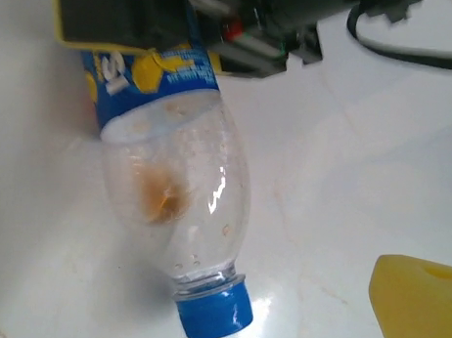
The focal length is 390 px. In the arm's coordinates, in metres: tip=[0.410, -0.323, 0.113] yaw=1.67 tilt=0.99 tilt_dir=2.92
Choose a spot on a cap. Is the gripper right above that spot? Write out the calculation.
Cap: pixel (215, 315)
Spot straight below the gripper: (89, 299)
Gap right in the image ≈ 0.041 m
Gap up in the image ≈ -0.007 m
Image right, in the arm's axes = (cos(yaw), sin(yaw)) = (cos(1.67), sin(1.67)) = (-0.099, 0.995)
Image up, in the arm's axes = (-sin(yaw), cos(yaw)) = (-0.995, -0.099)
Move = gap right × image right + gap up × image up = 0.041 × (-0.099, 0.995) + (-0.007) × (-0.995, -0.099) = (0.003, 0.041) m
New position = tip + move = (0.410, -0.323) + (0.003, 0.041) = (0.413, -0.282) m
Length of the move = √(0.003² + 0.041²) = 0.041 m
Lined up (within 0.02 m)? 0.041 ≥ 0.02, so no
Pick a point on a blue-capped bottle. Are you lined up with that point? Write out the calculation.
Blue-capped bottle: pixel (176, 192)
Spot straight below the gripper: (89, 299)
Gap right in the image ≈ 0.018 m
Gap up in the image ≈ 0.035 m
Image right, in the arm's axes = (cos(yaw), sin(yaw)) = (cos(1.67), sin(1.67)) = (-0.099, 0.995)
Image up, in the arm's axes = (-sin(yaw), cos(yaw)) = (-0.995, -0.099)
Move = gap right × image right + gap up × image up = 0.018 × (-0.099, 0.995) + 0.035 × (-0.995, -0.099) = (-0.037, 0.014) m
New position = tip + move = (0.410, -0.323) + (-0.037, 0.014) = (0.373, -0.309) m
Length of the move = √((-0.037)² + 0.014²) = 0.040 m
Lined up (within 0.02 m)? 0.040 ≥ 0.02, so no
